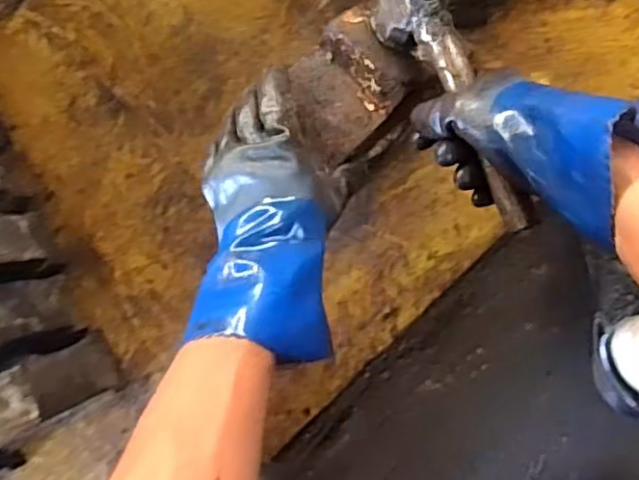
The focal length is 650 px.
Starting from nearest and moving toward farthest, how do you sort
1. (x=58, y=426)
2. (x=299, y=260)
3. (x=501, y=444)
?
1. (x=299, y=260)
2. (x=501, y=444)
3. (x=58, y=426)

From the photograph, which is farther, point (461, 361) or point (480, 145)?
point (461, 361)

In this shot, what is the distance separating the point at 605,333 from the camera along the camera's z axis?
0.636 meters

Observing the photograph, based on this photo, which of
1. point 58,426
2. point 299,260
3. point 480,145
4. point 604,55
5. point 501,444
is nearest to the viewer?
point 480,145

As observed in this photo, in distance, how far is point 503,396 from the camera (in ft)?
2.445

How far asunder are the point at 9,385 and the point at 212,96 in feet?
1.183

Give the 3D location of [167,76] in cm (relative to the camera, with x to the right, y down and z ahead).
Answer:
(-18.3, -20.1, 78.9)

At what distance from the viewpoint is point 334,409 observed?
773 mm

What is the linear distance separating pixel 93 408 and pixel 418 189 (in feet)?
1.506

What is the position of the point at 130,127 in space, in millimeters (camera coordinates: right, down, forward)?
(-229, -141, 810)

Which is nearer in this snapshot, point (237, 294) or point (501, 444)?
point (237, 294)

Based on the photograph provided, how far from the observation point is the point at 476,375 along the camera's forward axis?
2.457 feet

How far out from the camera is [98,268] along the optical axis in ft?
2.719

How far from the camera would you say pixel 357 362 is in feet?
2.499

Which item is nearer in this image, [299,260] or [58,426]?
[299,260]

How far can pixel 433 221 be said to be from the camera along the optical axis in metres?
0.733

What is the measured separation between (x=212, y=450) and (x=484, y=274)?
430mm

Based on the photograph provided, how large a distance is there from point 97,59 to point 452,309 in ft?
1.734

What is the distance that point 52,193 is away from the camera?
0.834 metres

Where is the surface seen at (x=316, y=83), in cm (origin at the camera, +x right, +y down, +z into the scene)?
(-0.1, -13.3, 53.9)

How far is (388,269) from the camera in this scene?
2.468 feet

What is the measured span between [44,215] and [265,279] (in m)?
0.480

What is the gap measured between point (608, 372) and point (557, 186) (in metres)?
0.347
